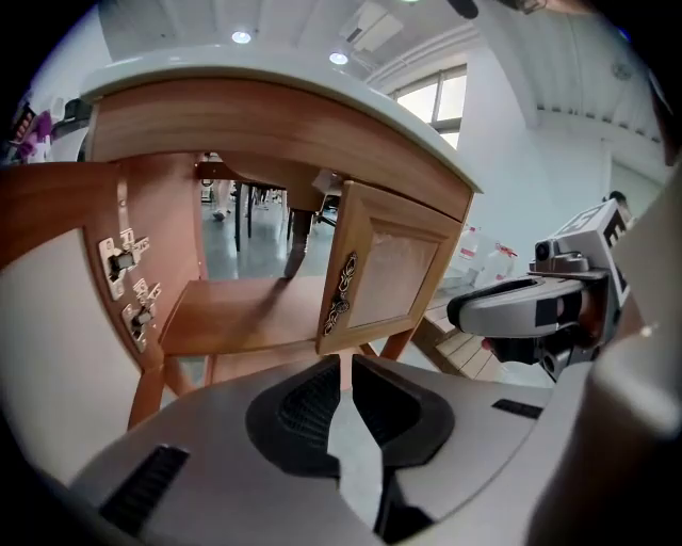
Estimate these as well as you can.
> What's the range from the camera to the dark ornate handle seen at (343, 287), in meters?
0.225
> Work out which of point (238, 289) and the shelf seen at (246, 310) is closer to the camera.
shelf seen at (246, 310)
> Estimate the camera's range to point (439, 173). Answer in meters.
0.210
> Which is at less depth: point (212, 164) or point (400, 197)?
point (400, 197)
> Which is closer to the camera if you compare point (372, 164) and point (404, 316)?
point (372, 164)
